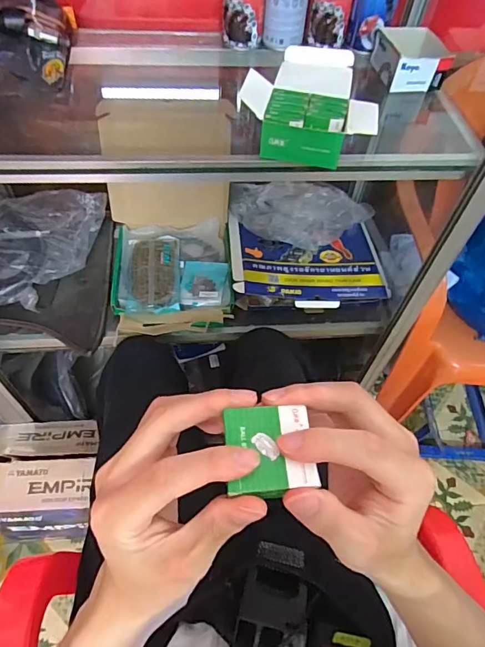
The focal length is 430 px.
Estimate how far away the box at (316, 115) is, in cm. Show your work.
Edge pixels: (237, 107), (378, 107)
Actual span ~ 17.6 cm
Span in the image = 378 - 237 = 141 px
Distance = focal length * actual span / span in the image = 430 * 17.6 / 141 = 53.7 cm
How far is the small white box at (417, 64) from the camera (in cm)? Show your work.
Edge pixels: (370, 61), (453, 61)
Actual span ~ 12.4 cm
Span in the image = 453 - 370 = 83 px
Distance = focal length * actual span / span in the image = 430 * 12.4 / 83 = 64.2 cm
